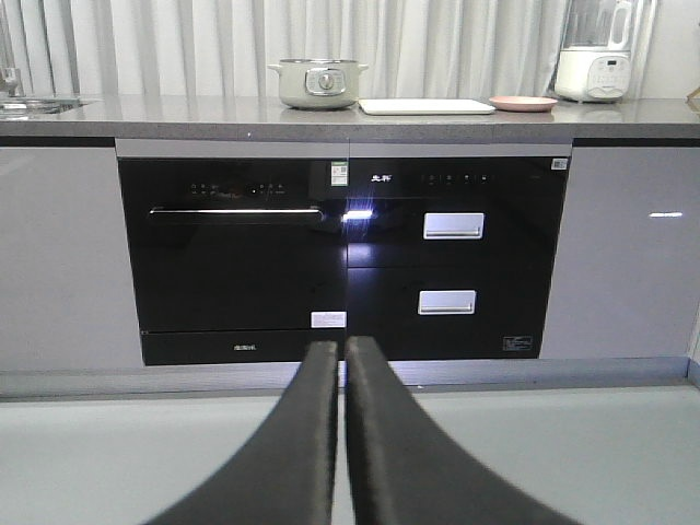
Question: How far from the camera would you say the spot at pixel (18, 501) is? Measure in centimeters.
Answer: 126.0 centimeters

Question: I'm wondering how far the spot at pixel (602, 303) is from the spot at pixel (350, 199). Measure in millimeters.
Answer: 817 millimeters

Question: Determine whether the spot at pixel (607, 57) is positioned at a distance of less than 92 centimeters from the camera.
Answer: no

